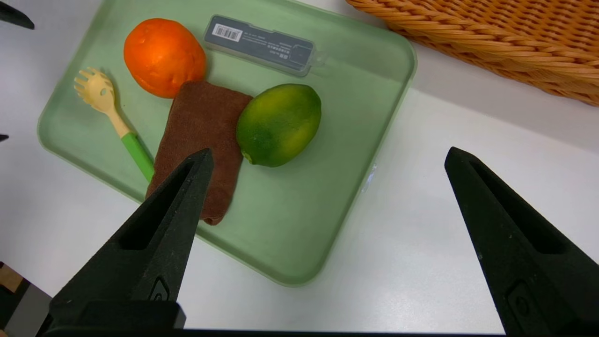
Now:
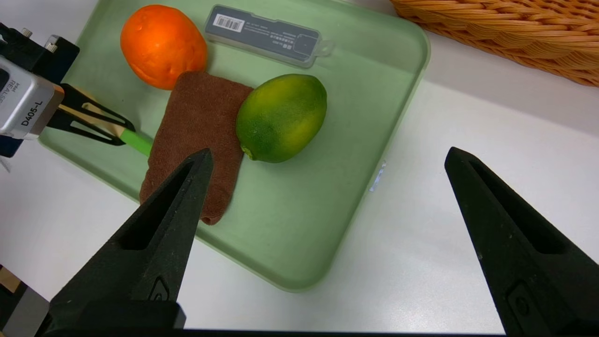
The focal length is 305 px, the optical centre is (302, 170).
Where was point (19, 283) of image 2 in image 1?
[21, 281]
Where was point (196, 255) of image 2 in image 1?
[197, 254]
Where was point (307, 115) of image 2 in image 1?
[303, 123]
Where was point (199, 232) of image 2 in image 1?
[201, 232]
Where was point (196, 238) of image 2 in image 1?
[198, 237]
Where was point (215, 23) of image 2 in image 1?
[214, 33]
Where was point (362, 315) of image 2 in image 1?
[354, 307]
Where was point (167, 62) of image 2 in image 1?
[170, 73]
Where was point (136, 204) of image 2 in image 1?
[139, 205]
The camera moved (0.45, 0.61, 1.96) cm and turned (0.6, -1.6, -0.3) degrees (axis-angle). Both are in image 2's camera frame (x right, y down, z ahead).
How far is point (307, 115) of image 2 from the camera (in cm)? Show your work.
Same point in image 1: (303, 123)
Lens distortion: small
With the camera's turn undone = (303, 123) rotated by (-0.6, 1.6, 0.3) degrees = (312, 126)
Shift in y = 126 − 115 = 11 px
Pixels from centre = 126 − 170 = -44 px
Depth = (focal length × move down − pixels from centre × move ahead) / shift = (305 × 0.61 − (-44) × 1.96) / 11 = (186.05 − (-86.24)) / 11 = 272.29 / 11 = 24.8 cm
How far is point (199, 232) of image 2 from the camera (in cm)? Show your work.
Same point in image 1: (201, 232)
Lens distortion: small
With the camera's turn undone = (201, 232) rotated by (-0.6, 1.6, 0.3) degrees = (210, 234)
Shift in x = 210 − 199 = 11 px
Pixels from centre = 210 − 302 = -92 px
Depth = (focal length × move right − pixels from centre × move ahead) / shift = (305 × 0.45 − (-92) × 1.96) / 11 = (137.25 − (-180.32)) / 11 = 317.57 / 11 = 28.9 cm
